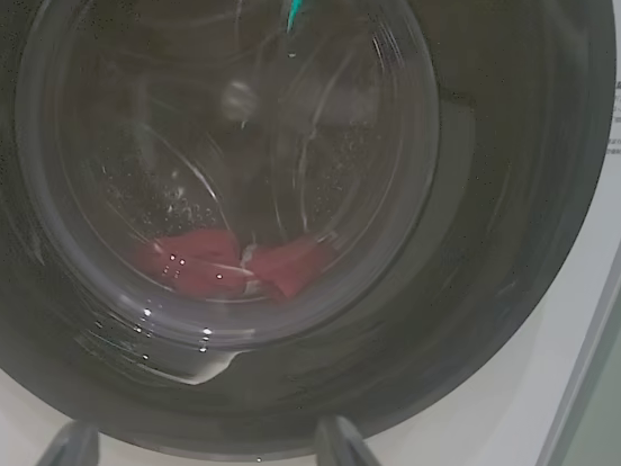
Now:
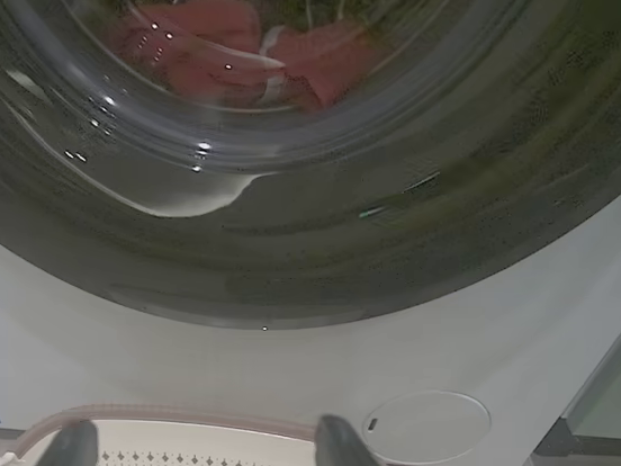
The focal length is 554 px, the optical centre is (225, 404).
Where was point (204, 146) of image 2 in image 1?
[206, 332]
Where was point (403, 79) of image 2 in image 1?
[341, 284]
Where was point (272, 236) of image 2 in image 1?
[257, 396]
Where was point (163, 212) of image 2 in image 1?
[173, 380]
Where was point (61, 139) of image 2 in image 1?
[101, 336]
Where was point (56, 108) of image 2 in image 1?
[98, 316]
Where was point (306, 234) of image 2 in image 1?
[281, 393]
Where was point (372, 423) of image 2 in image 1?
out of view
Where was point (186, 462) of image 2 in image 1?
out of view
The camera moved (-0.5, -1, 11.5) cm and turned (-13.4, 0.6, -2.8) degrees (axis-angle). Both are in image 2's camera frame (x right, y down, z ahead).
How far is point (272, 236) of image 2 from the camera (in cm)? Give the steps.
In image 1: (257, 396)
Lens distortion: small
With the camera's turn undone = (257, 396) rotated by (13.4, -0.6, 2.8) degrees = (256, 265)
Disparity in y = 265 − 236 = 29 px
Pixels from centre = 265 − 404 = -139 px
Depth = (focal length × move down − pixels from centre × move ahead) / disparity = (554 × (-1) − (-139) × 11.5) / 29 = (-554 − (-1598.5)) / 29 = 1044.5 / 29 = 36.0 cm
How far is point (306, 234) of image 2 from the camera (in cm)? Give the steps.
In image 1: (281, 393)
Lens distortion: small
With the camera's turn undone = (281, 393) rotated by (13.4, -0.6, 2.8) degrees = (281, 263)
Disparity in y = 263 − 234 = 29 px
Pixels from centre = 263 − 404 = -141 px
Depth = (focal length × move down − pixels from centre × move ahead) / disparity = (554 × (-1) − (-141) × 11.5) / 29 = (-554 − (-1621.5)) / 29 = 1067.5 / 29 = 36.8 cm
